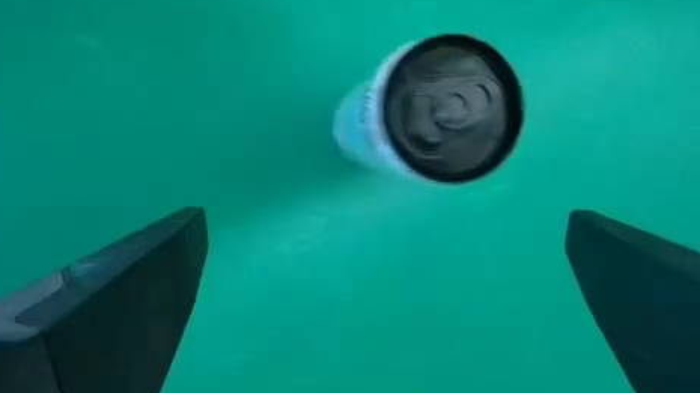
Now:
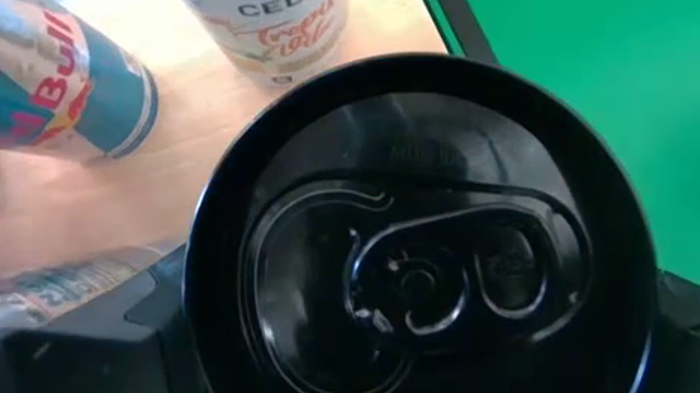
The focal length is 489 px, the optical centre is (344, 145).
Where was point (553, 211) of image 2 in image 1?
moved
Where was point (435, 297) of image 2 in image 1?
moved
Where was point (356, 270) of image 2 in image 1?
moved
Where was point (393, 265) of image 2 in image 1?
moved
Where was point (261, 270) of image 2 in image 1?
moved
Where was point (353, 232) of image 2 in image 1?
moved
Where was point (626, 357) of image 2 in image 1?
on the gripper
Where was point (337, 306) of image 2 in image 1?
moved
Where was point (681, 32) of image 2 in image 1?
out of view
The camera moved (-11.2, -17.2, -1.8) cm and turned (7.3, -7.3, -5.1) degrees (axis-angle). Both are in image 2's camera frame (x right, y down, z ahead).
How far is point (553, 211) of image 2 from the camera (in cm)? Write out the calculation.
Same point in image 1: it moved, so can't triangulate
Estimated depth ≈ 8.0 cm
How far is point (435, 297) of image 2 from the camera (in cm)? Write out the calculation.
Same point in image 1: it moved, so can't triangulate
Estimated depth ≈ 7.3 cm
